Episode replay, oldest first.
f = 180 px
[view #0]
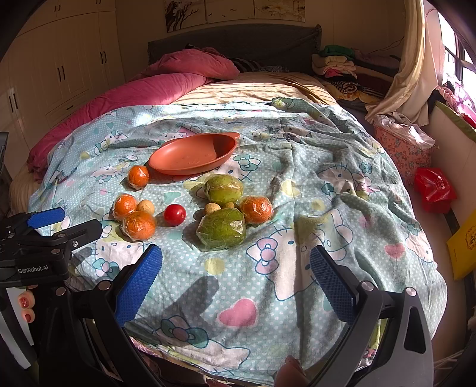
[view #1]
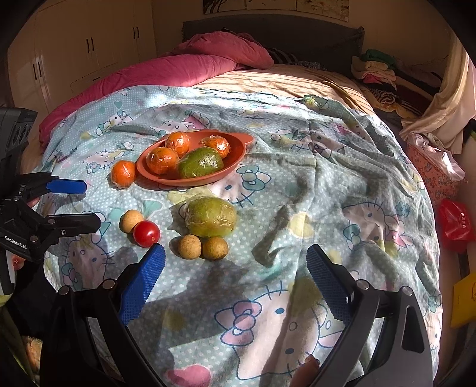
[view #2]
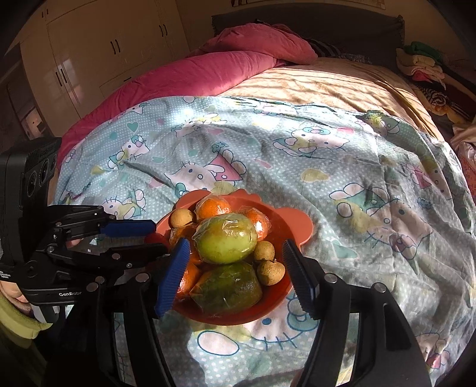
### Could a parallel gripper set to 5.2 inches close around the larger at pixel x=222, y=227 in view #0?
yep

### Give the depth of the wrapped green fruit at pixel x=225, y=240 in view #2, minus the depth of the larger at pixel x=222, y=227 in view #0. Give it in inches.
-2.1 inches

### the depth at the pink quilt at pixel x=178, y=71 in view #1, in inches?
21.9 inches

